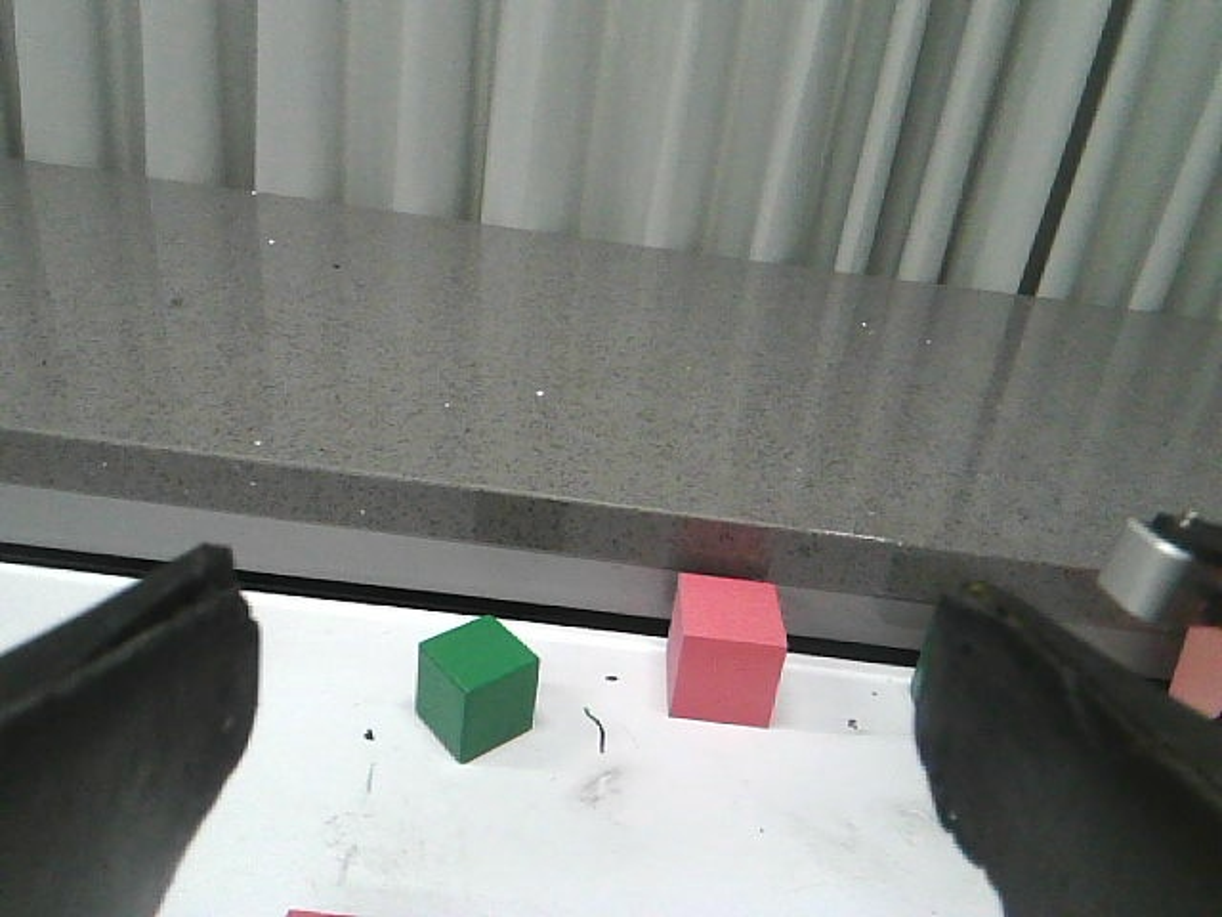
The true width of the green cube seen at (478, 677) is 7.4 centimeters.
